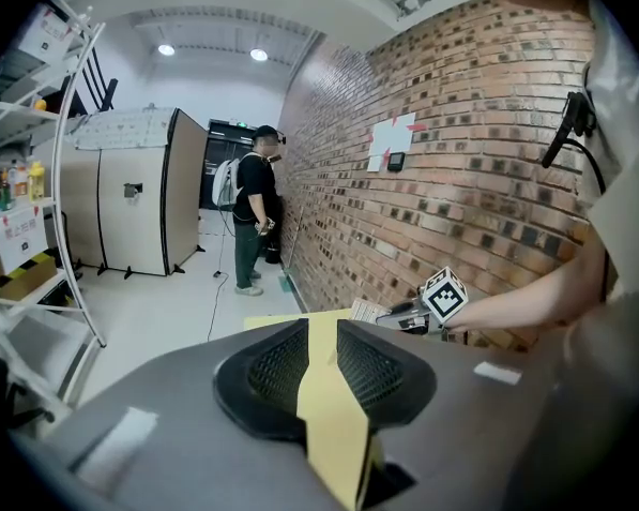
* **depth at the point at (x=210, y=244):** 255 cm
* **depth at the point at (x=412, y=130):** 57 cm
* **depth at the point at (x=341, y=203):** 110 cm
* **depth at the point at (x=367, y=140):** 84 cm
